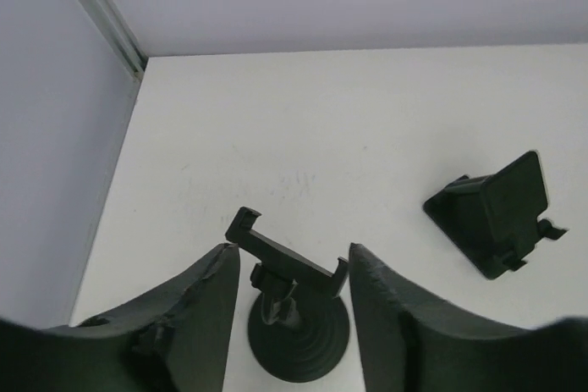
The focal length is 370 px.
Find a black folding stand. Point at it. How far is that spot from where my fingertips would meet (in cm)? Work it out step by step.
Where the fingertips would meet: at (293, 252), depth ~ 14.9 cm
Black folding stand: at (496, 212), depth ~ 33.8 cm
Ahead = object depth - fingertip depth = 33.8 - 14.9 = 18.9 cm
Right of the fingertips ~ 18.5 cm
Down from the fingertips ~ -1.4 cm
Straight-line distance = sqrt(ahead**2 + right**2 + down**2) = sqrt(18.9**2 + 18.5**2 + (-1.4)**2) = 26.5 cm
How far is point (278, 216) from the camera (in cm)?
48.4
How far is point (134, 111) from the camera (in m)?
0.610
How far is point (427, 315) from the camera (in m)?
0.077
